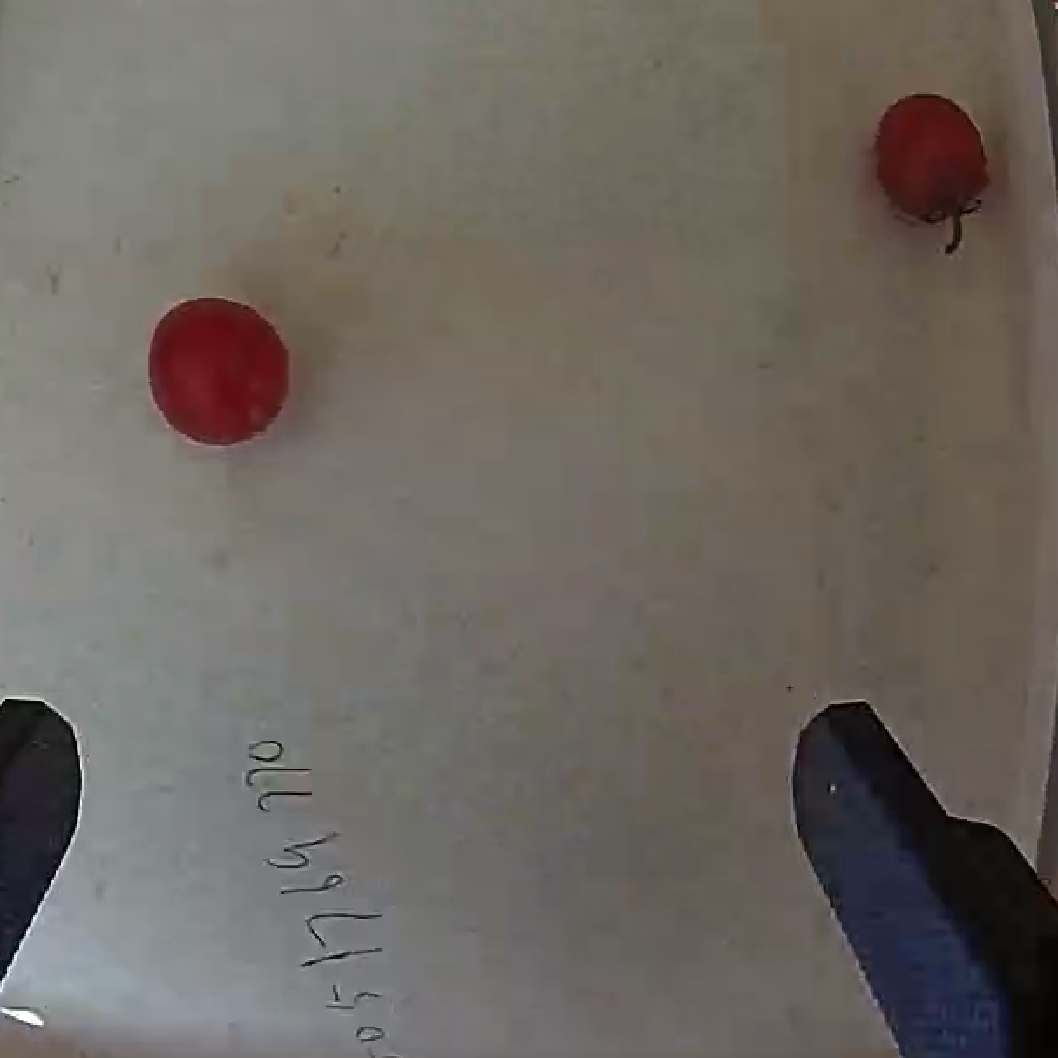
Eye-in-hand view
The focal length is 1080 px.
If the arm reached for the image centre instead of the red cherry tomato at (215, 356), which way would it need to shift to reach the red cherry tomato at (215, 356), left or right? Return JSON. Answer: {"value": "left"}
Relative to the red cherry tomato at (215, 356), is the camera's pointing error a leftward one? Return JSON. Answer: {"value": "no"}
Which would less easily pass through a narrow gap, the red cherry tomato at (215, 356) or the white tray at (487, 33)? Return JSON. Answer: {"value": "the white tray"}
